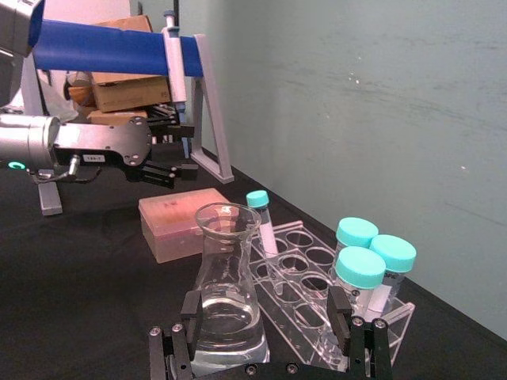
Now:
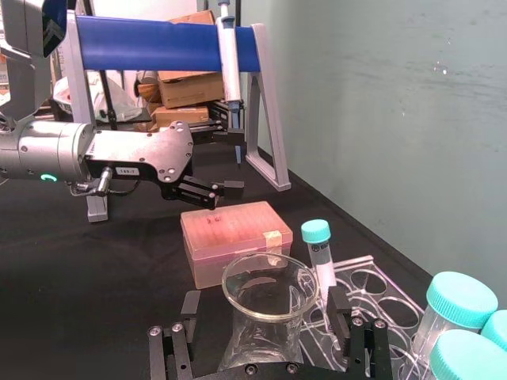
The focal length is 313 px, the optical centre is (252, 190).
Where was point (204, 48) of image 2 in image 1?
[152, 54]
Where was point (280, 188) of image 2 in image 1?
[224, 181]
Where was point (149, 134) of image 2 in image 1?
[111, 127]
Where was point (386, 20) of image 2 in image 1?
[309, 36]
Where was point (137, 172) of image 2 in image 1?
[103, 159]
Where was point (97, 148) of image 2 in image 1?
[64, 138]
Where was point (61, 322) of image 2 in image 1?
[32, 299]
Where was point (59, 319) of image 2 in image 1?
[29, 297]
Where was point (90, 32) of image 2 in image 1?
[42, 34]
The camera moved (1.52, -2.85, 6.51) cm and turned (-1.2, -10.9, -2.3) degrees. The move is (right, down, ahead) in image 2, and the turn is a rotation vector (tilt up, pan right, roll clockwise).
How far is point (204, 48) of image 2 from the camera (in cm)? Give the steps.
Same point in image 1: (152, 54)
Lens distortion: small
With the camera's turn undone = (152, 54) rotated by (1.2, 10.9, 2.3) degrees = (219, 49)
Disparity in x = 219 - 204 = 15 px
Pixels from centre = 219 - 252 = -33 px
Depth = (focal length * move right - pixels from centre * move ahead) / disparity = (313 * 1.52 - (-33) * 6.51) / 15 = (475.76 - (-214.83)) / 15 = 690.59 / 15 = 46.0 cm
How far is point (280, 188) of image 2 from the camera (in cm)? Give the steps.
Same point in image 1: (224, 181)
Lens distortion: small
With the camera's turn undone = (224, 181) rotated by (1.2, 10.9, 2.3) degrees = (284, 174)
Disparity in y = 174 - 188 = -14 px
Pixels from centre = 174 - 190 = -16 px
Depth = (focal length * move down - pixels from centre * move ahead) / disparity = (313 * (-2.85) - (-16) * 6.51) / (-14) = (-892.05 - (-104.16)) / (-14) = -787.89 / (-14) = 56.3 cm
